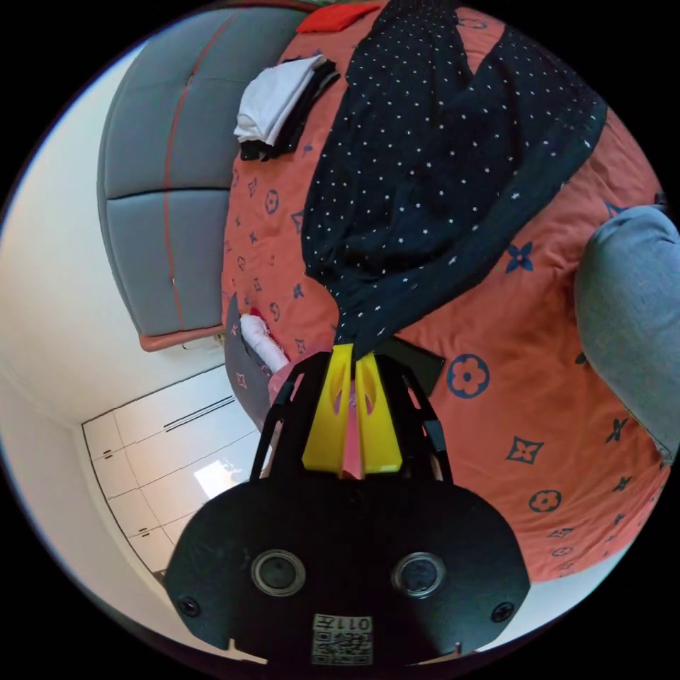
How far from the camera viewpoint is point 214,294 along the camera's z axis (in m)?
0.965

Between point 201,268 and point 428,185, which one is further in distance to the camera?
point 201,268

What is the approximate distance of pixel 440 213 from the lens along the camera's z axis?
18.7 centimetres

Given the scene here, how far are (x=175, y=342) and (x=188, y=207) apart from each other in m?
0.859

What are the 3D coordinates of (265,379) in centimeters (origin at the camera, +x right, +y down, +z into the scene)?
(-25.0, 10.9, 59.3)

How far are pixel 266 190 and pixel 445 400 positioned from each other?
64.8 centimetres

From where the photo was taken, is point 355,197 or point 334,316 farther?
point 334,316

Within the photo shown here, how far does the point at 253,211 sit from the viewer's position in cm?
50.2

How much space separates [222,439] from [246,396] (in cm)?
149.3

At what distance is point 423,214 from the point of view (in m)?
0.201

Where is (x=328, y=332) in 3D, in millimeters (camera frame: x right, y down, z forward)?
(-37, -27, 443)

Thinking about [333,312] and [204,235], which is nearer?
[333,312]

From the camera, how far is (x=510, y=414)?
0.707 ft

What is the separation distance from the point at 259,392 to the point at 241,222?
600 millimetres

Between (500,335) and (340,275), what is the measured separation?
25.2 centimetres

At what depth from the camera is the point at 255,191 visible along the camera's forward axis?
0.459m

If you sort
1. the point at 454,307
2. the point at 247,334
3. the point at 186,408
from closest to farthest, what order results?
the point at 454,307, the point at 247,334, the point at 186,408

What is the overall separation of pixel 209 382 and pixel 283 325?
1828 mm

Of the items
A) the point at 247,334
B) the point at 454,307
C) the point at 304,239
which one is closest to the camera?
the point at 454,307

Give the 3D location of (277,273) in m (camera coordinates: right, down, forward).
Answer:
(-0.188, -0.197, 0.516)

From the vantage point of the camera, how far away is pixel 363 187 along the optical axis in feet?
0.785

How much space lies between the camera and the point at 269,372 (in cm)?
62.2

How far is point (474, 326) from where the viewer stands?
0.230 meters
